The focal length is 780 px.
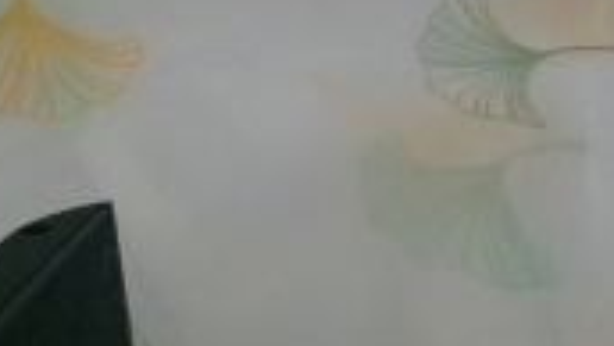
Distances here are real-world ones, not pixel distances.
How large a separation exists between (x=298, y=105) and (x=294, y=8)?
0.128ft

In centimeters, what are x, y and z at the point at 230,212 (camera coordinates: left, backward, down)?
(1.7, -17.3, 0.9)

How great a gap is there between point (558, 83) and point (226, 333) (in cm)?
10.6

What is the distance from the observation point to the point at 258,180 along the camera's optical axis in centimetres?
18.0

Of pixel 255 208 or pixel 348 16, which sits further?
pixel 348 16

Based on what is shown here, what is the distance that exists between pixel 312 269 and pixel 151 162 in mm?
48

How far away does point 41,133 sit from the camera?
0.19 metres

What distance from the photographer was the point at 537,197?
0.574ft

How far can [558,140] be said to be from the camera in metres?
0.18

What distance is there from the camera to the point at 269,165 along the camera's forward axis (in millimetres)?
183

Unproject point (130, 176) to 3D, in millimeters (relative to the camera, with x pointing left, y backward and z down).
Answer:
(40, -181, 1)

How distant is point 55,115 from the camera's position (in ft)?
0.64

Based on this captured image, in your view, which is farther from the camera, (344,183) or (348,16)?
(348,16)

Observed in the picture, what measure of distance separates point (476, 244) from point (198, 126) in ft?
0.24

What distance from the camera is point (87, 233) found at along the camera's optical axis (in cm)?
9.4

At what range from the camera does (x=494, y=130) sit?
18.8 cm

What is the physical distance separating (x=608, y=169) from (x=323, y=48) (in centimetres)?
8.0

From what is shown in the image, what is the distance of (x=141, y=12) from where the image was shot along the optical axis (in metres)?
0.22

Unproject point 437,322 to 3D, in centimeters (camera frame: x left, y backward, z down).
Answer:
(-2.6, -15.4, 3.0)

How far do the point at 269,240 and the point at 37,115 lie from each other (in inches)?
2.68
